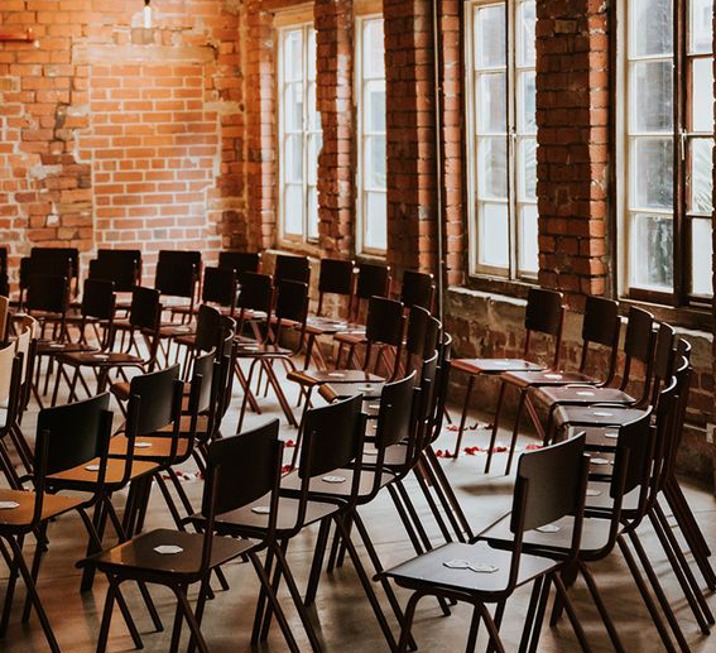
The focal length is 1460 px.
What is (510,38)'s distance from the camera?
30.5 feet

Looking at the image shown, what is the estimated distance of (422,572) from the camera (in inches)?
168

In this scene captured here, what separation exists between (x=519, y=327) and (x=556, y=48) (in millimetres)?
1755

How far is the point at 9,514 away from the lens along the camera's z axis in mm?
5051

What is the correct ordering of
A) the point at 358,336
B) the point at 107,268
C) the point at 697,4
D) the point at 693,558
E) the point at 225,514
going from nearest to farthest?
the point at 225,514 → the point at 693,558 → the point at 697,4 → the point at 358,336 → the point at 107,268

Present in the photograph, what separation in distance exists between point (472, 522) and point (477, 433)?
80.0 inches

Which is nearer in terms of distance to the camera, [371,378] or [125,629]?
[125,629]

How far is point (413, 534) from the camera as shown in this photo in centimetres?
587

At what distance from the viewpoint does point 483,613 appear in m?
4.20

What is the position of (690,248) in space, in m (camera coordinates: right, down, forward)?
(1.77, -0.42, 7.82)

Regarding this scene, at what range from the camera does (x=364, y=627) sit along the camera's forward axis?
534 cm

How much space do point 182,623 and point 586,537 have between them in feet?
5.05

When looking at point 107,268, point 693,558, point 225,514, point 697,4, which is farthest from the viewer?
point 107,268

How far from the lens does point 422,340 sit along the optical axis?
797 centimetres

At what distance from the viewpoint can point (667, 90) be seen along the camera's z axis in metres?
7.95

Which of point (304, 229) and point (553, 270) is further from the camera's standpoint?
point (304, 229)

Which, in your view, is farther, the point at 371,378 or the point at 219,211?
the point at 219,211

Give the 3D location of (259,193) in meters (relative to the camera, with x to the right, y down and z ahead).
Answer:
(-0.87, -1.17, 12.90)

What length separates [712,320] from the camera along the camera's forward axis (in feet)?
23.8

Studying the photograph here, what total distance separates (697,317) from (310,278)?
394 centimetres

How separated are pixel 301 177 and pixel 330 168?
1101 millimetres

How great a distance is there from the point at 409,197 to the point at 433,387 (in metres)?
4.28

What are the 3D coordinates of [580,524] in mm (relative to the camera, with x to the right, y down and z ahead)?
(657, 586, 4311)
